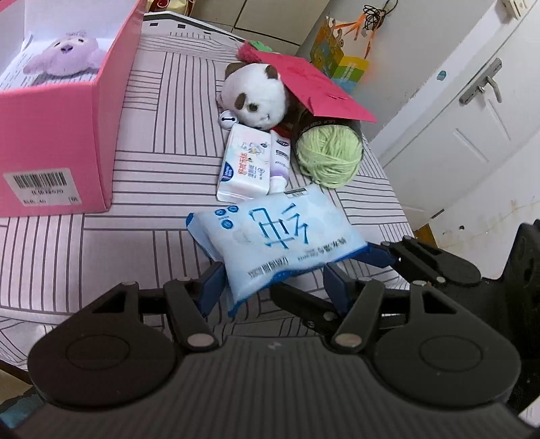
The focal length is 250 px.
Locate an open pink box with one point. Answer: <64, 135>
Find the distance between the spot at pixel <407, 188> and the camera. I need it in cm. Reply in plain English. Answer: Close to 103.8 centimeters.
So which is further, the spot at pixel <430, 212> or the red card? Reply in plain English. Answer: The spot at pixel <430, 212> sits farther back.
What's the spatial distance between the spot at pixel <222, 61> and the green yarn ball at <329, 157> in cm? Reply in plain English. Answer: Approximately 23.5 centimeters.
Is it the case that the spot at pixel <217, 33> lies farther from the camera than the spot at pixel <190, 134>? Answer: yes
